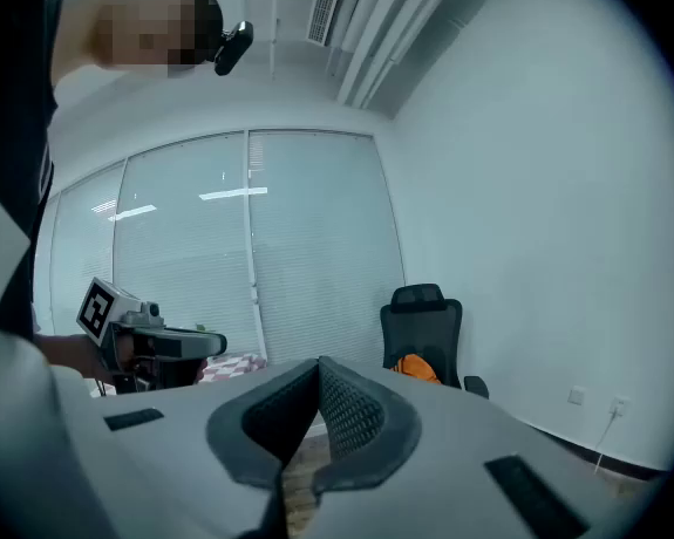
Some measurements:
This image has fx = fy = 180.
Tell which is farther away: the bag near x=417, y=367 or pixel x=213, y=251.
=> pixel x=213, y=251
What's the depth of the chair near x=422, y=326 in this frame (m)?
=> 1.022 metres
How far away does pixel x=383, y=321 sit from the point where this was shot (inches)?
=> 46.1 inches
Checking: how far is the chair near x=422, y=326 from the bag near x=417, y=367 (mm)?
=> 273 millimetres
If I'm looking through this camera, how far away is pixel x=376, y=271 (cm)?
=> 127.0 centimetres
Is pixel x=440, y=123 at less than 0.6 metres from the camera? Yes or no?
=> no
